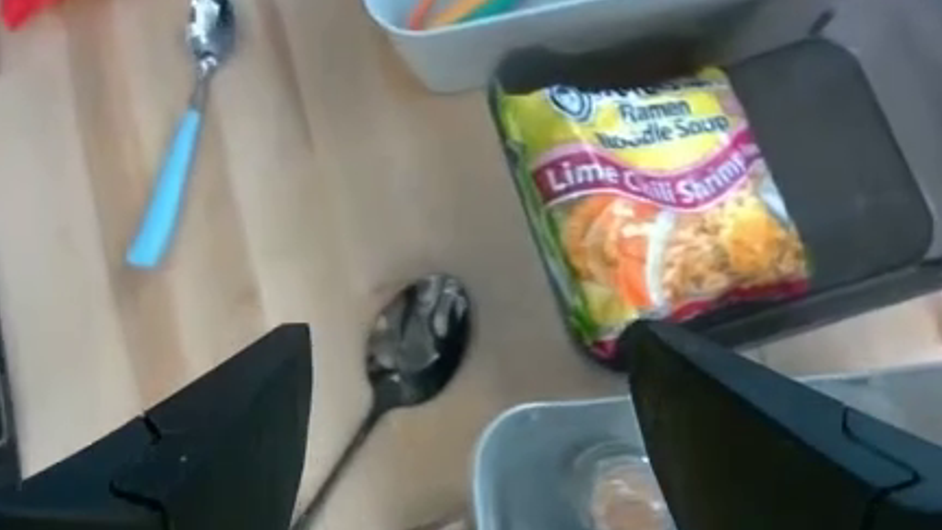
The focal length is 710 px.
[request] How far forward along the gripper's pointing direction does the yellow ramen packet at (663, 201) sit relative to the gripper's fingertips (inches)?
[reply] 6.5 inches.
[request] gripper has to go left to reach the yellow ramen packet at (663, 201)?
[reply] No.
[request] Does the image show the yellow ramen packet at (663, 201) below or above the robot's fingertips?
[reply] Above.
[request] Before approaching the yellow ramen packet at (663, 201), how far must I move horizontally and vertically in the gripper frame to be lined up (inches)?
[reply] 3.3 inches right / 1.1 inches down.
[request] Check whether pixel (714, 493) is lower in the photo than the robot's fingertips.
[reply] Yes.
